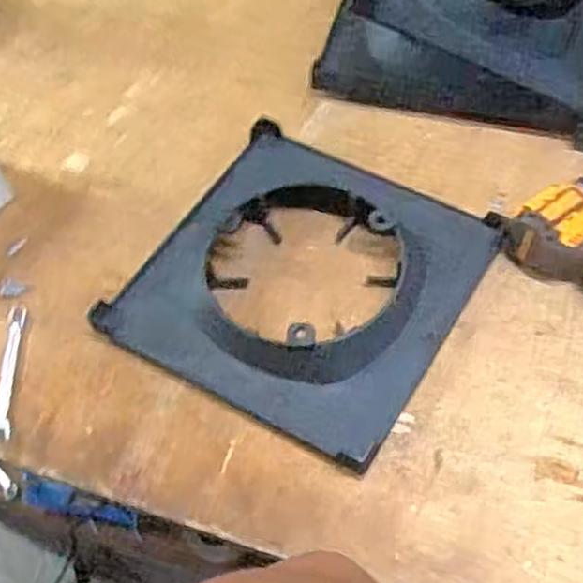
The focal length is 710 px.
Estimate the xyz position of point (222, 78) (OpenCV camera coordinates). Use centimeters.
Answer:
(-7.6, -24.2, 87.6)

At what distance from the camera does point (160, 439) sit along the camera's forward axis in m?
0.64

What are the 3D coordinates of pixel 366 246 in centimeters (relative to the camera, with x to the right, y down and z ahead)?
(7.8, -4.4, 73.2)

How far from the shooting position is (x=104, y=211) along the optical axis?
2.593 ft

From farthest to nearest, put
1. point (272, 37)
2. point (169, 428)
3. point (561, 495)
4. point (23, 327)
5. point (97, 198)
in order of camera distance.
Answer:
1. point (272, 37)
2. point (97, 198)
3. point (23, 327)
4. point (169, 428)
5. point (561, 495)

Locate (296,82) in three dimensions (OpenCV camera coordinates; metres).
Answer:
(0.009, -0.235, 0.855)

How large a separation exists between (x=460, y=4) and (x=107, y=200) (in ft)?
1.35

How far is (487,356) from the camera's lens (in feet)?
2.12

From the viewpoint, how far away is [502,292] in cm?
69.0

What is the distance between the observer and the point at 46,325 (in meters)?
0.71

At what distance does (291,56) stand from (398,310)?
371 mm

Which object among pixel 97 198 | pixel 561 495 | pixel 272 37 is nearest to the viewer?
pixel 561 495

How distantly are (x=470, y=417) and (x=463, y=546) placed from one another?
11.4 centimetres

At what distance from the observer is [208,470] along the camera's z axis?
2.028 ft

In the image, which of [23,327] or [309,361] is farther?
[23,327]

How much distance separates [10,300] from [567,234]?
0.54 metres

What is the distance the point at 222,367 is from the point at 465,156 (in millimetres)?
381

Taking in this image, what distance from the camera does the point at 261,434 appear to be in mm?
629

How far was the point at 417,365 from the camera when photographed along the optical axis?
2.113ft

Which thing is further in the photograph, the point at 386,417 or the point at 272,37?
the point at 272,37

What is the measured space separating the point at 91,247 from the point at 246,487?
1.018ft

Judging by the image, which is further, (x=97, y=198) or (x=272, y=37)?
(x=272, y=37)

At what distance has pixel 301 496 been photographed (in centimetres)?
59.7
